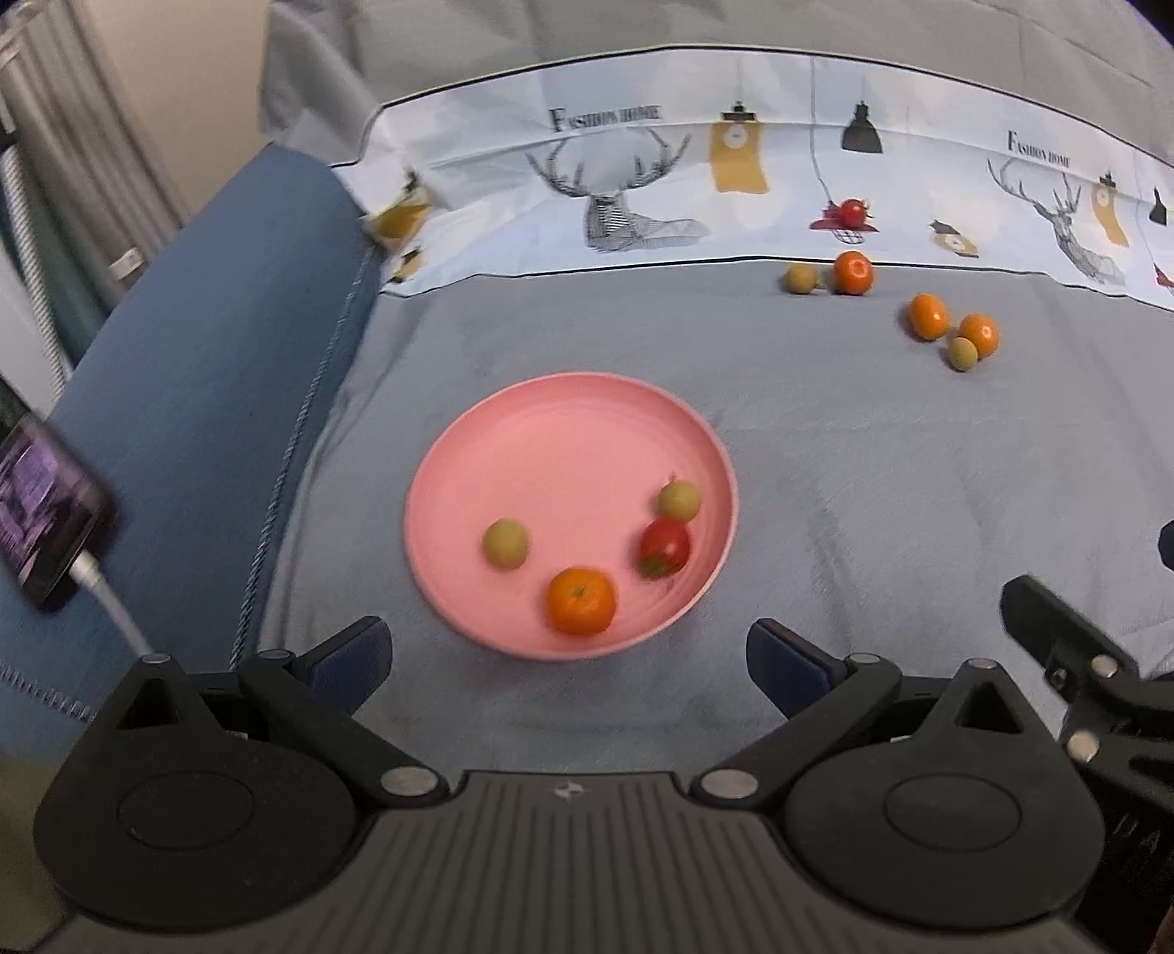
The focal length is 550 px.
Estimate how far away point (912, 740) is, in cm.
6.2
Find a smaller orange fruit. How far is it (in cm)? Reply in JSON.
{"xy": [980, 329], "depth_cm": 35.5}
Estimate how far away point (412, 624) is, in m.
0.31
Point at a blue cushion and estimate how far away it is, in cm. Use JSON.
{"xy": [202, 395], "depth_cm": 28.6}
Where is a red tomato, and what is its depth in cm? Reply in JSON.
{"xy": [662, 551], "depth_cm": 29.9}
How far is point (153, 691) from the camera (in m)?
0.07
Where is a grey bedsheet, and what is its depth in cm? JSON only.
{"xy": [902, 485], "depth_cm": 32.1}
